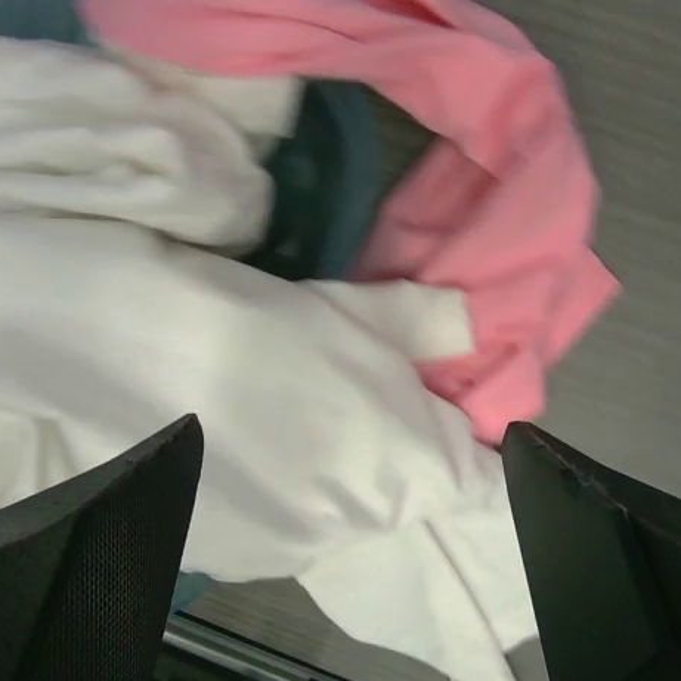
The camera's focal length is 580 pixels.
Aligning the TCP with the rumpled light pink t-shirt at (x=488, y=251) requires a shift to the right.
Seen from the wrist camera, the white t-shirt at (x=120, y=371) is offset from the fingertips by 12.5cm left.
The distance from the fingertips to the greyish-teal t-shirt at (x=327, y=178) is 20.7cm.
